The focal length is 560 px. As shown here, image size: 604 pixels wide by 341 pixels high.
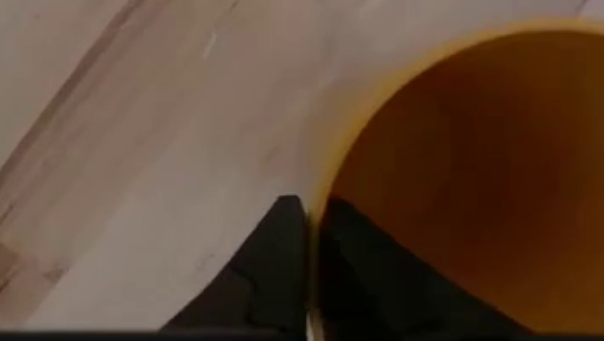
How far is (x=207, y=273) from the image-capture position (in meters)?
0.227

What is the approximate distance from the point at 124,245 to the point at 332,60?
111 mm

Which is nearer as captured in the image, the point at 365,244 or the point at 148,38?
the point at 365,244

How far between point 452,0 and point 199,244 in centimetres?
13.8

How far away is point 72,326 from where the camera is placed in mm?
227

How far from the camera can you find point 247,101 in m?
0.215

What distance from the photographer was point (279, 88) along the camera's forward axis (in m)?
0.215

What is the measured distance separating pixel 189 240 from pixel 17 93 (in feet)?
0.292

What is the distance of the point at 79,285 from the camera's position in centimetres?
22.3

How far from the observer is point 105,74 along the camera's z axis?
20.9 centimetres

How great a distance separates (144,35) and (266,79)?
50 mm

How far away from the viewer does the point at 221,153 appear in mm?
218

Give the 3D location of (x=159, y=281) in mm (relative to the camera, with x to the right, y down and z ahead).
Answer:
(-58, 45, 226)

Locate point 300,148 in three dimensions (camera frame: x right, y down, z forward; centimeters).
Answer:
(-0.1, -0.9, 22.0)

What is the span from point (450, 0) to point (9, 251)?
202 millimetres

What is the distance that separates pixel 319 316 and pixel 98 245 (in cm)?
15.5

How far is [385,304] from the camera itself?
0.066 m

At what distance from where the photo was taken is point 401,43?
0.216 m

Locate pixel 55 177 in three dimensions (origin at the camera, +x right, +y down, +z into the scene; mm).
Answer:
(-98, 3, 215)

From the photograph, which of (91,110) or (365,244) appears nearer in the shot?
(365,244)

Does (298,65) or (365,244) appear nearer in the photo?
(365,244)
